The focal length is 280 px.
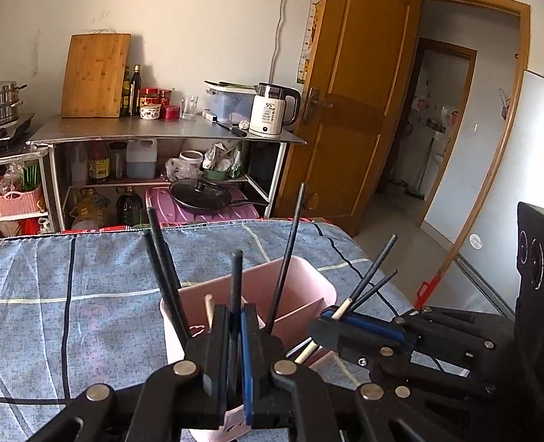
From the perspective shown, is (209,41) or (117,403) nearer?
(117,403)

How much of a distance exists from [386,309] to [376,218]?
235.1 cm

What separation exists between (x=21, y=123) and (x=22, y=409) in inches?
44.58

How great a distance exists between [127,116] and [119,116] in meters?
0.038

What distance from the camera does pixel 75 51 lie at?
91.1cm

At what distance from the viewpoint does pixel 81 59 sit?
0.942 metres

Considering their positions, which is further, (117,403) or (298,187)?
(298,187)

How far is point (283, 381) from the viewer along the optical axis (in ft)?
0.235

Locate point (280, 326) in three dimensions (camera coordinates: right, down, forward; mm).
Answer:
(9, 90, 230)

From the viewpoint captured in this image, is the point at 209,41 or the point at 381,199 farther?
the point at 381,199

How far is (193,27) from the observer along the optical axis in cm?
116.7

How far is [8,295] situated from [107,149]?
1.121 meters

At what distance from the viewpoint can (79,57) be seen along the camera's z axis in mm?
935

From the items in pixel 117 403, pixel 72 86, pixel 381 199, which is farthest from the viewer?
pixel 381 199

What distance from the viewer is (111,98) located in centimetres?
109.7

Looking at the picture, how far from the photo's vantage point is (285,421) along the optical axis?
0.208 feet

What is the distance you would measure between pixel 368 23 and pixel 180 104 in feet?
3.737

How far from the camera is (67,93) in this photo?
982 millimetres

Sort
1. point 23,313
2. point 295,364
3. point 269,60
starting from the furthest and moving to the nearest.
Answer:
point 269,60 → point 23,313 → point 295,364

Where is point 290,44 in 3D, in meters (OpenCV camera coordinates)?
(0.144, -1.063, 1.457)

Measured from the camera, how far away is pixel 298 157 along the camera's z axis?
4.875 ft

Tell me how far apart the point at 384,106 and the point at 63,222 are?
186.6 cm

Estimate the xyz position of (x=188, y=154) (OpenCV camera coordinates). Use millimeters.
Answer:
(-459, -377, 1495)
